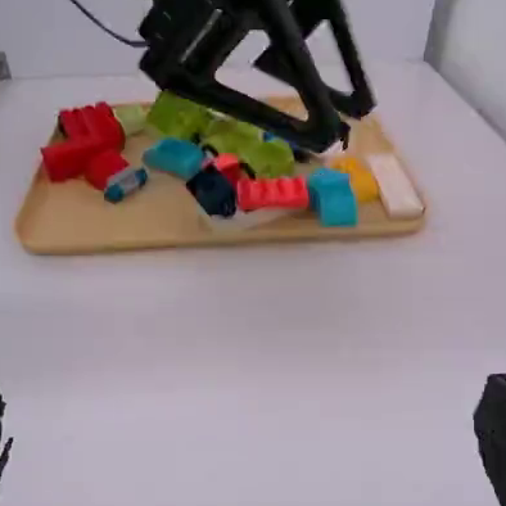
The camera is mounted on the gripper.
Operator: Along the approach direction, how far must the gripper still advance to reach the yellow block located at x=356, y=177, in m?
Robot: Approx. 0.390 m.
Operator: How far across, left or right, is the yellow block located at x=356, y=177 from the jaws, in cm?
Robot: 11.2 cm right.
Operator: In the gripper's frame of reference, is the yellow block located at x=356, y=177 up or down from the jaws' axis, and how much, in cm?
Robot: 10.4 cm down.
